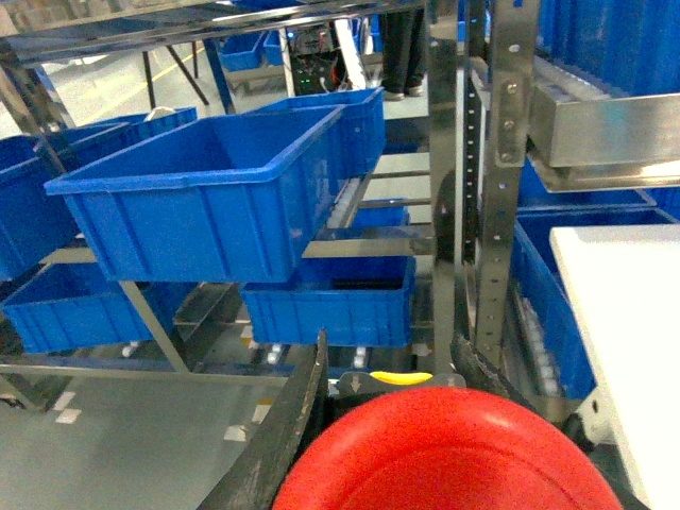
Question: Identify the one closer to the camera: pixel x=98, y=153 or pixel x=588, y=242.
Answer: pixel x=588, y=242

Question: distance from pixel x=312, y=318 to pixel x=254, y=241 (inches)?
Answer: 20.7 in

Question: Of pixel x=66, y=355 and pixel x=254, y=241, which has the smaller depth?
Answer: pixel x=254, y=241

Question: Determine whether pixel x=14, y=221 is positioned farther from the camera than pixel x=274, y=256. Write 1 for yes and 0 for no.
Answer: 1

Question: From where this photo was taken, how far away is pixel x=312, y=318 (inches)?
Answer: 43.1 in

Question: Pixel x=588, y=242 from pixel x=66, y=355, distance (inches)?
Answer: 61.9 in

